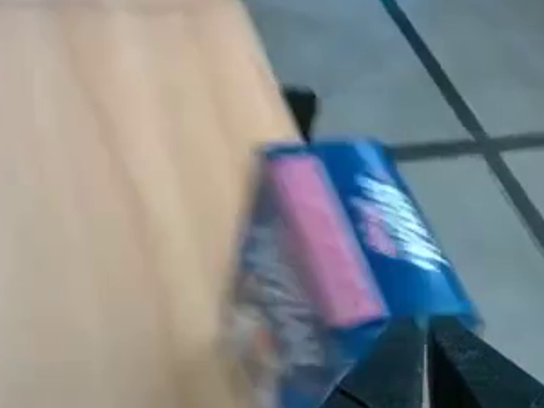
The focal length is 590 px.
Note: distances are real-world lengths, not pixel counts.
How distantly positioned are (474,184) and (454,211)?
0.510 ft

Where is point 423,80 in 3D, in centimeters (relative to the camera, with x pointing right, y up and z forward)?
(55.7, 45.2, 211.8)

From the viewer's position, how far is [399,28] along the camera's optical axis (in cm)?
231.5

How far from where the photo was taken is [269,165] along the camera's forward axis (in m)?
0.18

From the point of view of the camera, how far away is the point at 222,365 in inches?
10.31

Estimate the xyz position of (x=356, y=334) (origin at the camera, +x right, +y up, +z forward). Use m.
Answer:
(0.021, -0.033, 0.145)

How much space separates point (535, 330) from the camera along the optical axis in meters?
1.47

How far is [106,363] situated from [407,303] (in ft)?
0.51

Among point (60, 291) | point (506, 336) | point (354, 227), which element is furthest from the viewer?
point (506, 336)

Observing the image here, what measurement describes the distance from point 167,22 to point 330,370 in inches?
12.37

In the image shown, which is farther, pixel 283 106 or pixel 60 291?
pixel 283 106

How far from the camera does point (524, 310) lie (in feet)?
4.96

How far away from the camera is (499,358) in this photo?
3.11 inches

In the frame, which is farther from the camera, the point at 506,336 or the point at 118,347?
the point at 506,336

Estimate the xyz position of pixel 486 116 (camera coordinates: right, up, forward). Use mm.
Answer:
(773, 316, 2037)

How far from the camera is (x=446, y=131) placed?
1.95m

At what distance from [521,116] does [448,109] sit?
29.6 centimetres

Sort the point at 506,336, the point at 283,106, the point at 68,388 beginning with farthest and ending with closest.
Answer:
the point at 506,336 → the point at 283,106 → the point at 68,388

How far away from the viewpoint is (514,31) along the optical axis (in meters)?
2.46

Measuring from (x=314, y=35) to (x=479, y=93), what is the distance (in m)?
0.64

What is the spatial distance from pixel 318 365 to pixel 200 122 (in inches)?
8.70

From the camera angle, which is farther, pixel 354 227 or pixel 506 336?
pixel 506 336

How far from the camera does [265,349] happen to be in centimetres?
20.9
